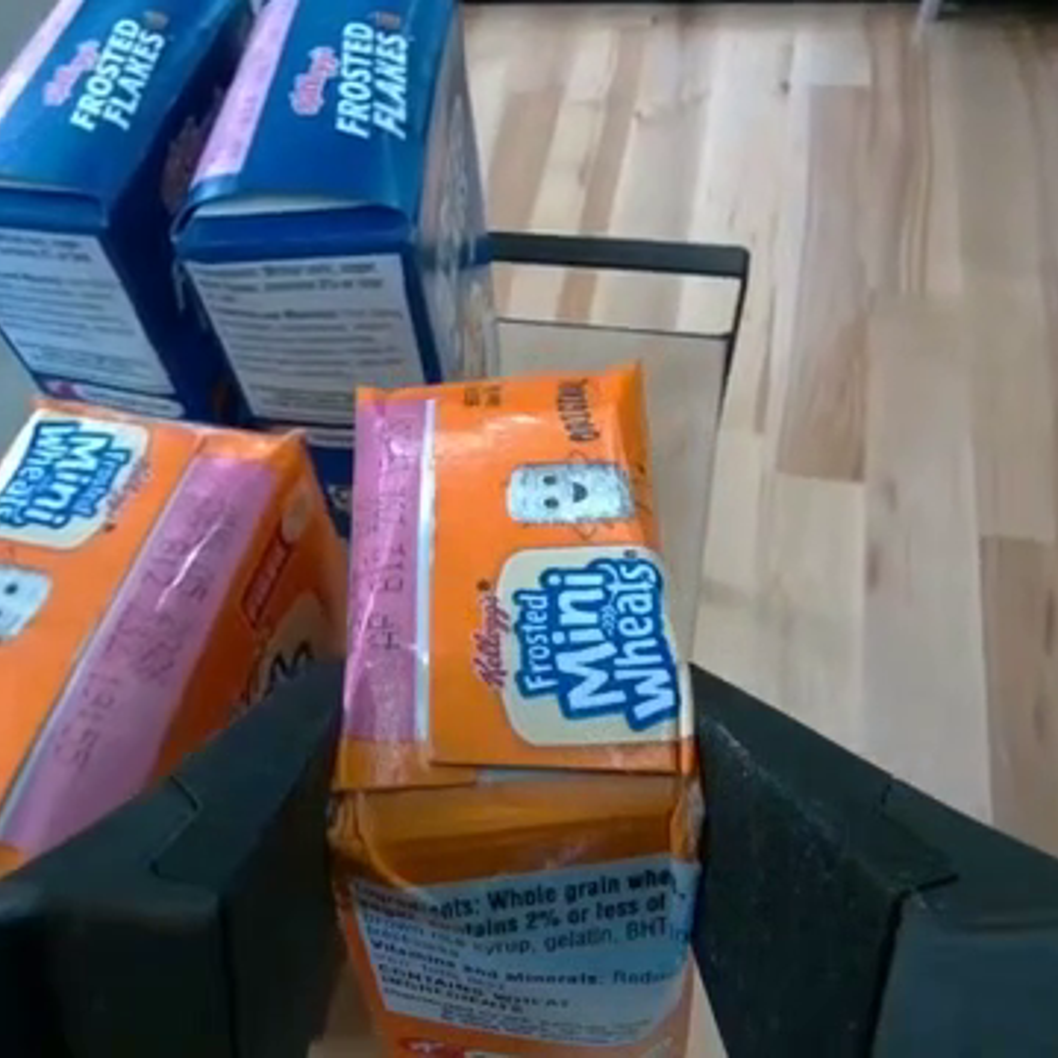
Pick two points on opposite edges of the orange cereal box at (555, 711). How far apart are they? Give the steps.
True size ~ 3.2 cm
Edges: (346, 709), (690, 713)
Size in the image = sqrt((690 - 346)**2 + (713 - 709)**2) = 344 px
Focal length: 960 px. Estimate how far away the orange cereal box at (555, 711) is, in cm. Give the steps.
Depth = focal length * true size / size in the image = 960 * 3.2 / 344 = 8.9 cm
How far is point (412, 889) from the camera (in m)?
0.09
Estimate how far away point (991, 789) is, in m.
0.34
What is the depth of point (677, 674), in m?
0.09
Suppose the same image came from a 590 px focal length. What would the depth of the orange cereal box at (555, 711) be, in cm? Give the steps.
Depth = focal length * true size / size in the image = 590 * 3.2 / 344 = 5.5 cm
